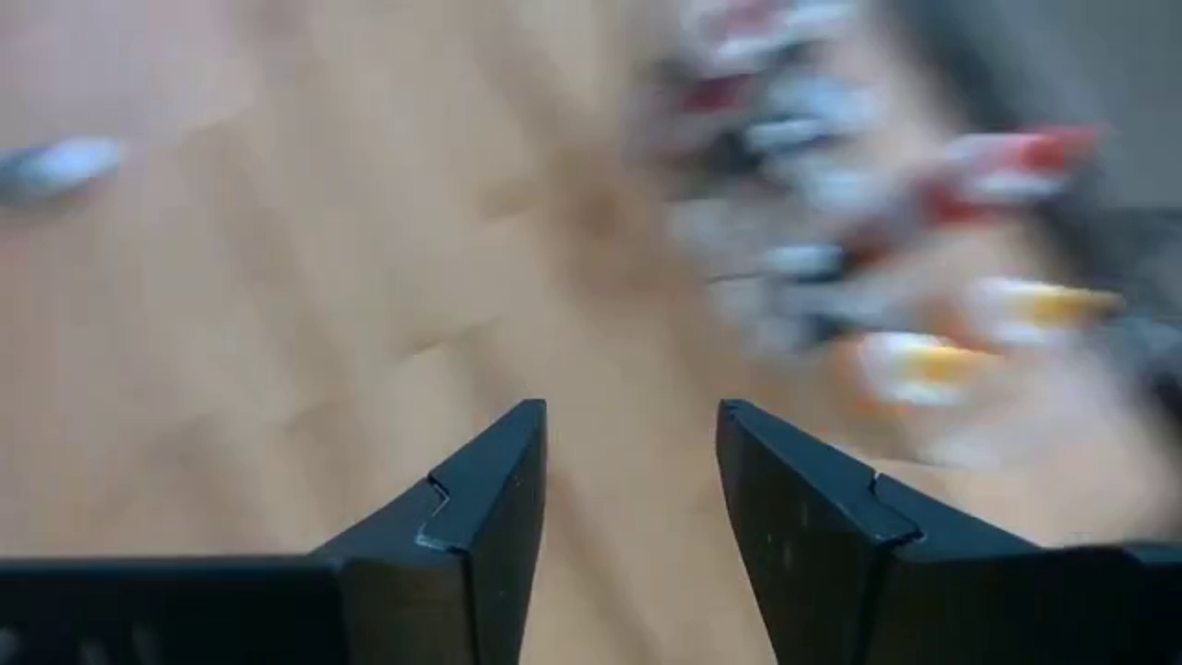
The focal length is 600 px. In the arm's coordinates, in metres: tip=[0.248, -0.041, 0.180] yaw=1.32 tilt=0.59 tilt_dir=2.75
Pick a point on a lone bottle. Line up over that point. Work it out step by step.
Lone bottle: at (56, 169)
Going straight down, the gripper lands at: (573, 456)
Offset right in the picture ≈ -0.251 m
Offset up in the picture ≈ 0.134 m
Picture right, in the arm's axes = (cos(yaw), sin(yaw)) = (cos(1.32), sin(1.32)) = (0.248, 0.969)
Picture up, in the arm's axes = (-sin(yaw), cos(yaw)) = (-0.969, 0.248)
Move = offset right × picture right + offset up × picture up = -0.251 × (0.248, 0.969) + 0.134 × (-0.969, 0.248) = (-0.192, -0.210) m
Goal = tip + move = (0.248, -0.041) + (-0.192, -0.210) = (0.056, -0.251) m
Length of the move = √((-0.192)² + (-0.210)²) = 0.285 m
Already lined up (within 0.02 m)? 0.285 ≥ 0.02, so no
